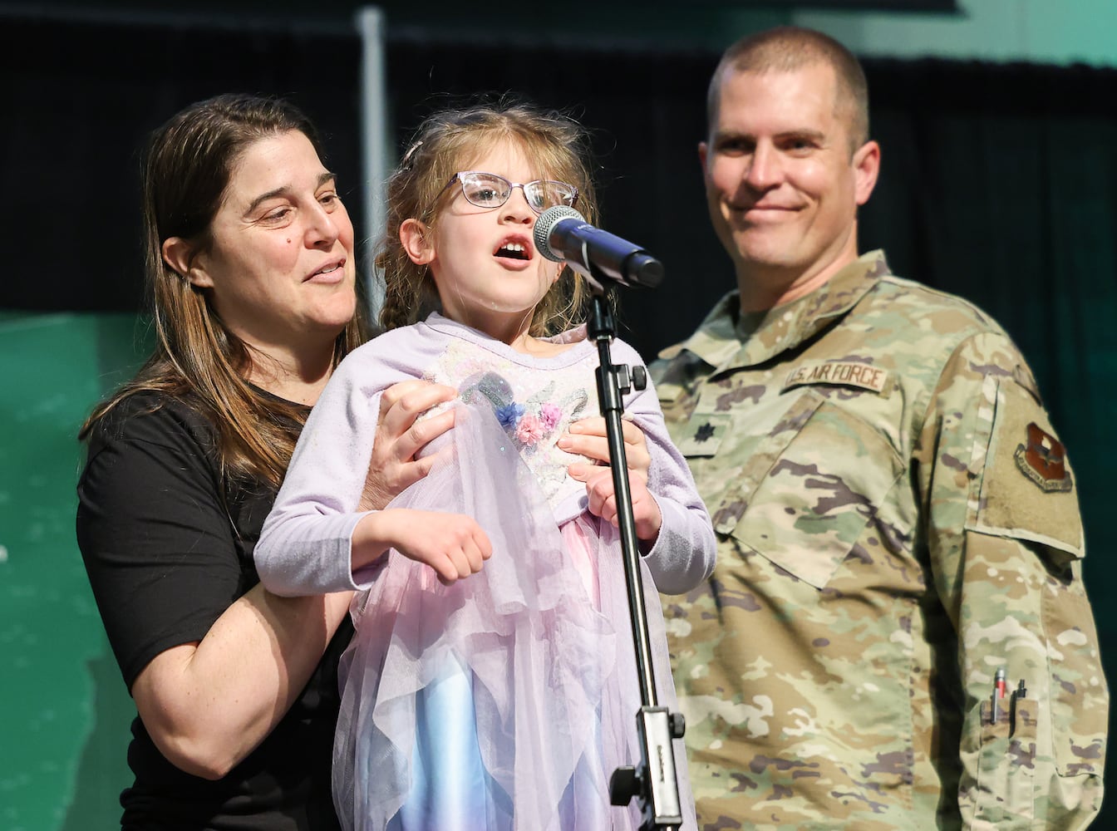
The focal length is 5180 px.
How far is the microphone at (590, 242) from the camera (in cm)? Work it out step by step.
Edges: (536, 218), (655, 287)
Actual size across the line of sight ~ 11.8 cm
Size in the image = sqrt((655 - 536)**2 + (287 - 218)**2) = 138 px
Distance = focal length * actual size / size in the image = 5180 * 11.8 / 138 = 442.9 cm
